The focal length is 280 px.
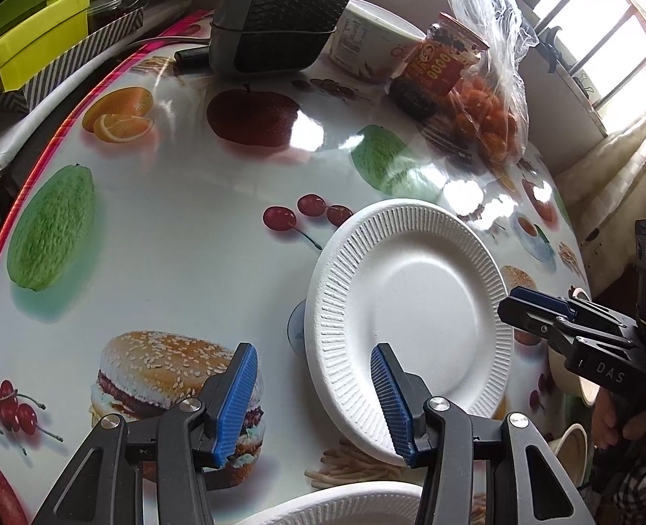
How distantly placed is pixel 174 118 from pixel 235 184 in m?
0.086

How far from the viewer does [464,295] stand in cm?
19.5

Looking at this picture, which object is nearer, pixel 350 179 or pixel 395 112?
pixel 350 179

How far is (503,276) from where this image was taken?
23.6cm

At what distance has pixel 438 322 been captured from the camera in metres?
0.178

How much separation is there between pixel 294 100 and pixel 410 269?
0.182 m

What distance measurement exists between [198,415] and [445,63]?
1.138ft

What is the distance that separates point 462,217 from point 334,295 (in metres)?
0.172

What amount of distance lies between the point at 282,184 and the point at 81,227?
13.7 cm

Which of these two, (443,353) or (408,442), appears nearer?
(408,442)

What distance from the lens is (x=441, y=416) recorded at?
6.8cm

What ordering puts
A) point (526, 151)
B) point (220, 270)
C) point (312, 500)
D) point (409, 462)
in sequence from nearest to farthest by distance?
point (409, 462)
point (312, 500)
point (220, 270)
point (526, 151)

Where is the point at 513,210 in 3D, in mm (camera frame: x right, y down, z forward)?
(250, -71, 303)

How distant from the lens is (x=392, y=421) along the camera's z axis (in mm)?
79

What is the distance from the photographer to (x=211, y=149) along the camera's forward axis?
177mm

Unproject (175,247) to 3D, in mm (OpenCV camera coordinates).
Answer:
(-83, -9, 143)

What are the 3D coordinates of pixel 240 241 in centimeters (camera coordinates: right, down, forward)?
(-4.8, -1.2, 15.9)

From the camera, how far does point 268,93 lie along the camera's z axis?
223 millimetres

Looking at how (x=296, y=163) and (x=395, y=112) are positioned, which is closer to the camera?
(x=296, y=163)

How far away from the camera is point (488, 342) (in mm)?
187

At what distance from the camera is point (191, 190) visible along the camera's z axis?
0.160m

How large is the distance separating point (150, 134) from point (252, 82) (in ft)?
0.374

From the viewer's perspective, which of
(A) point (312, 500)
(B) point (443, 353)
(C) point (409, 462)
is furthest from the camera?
(B) point (443, 353)
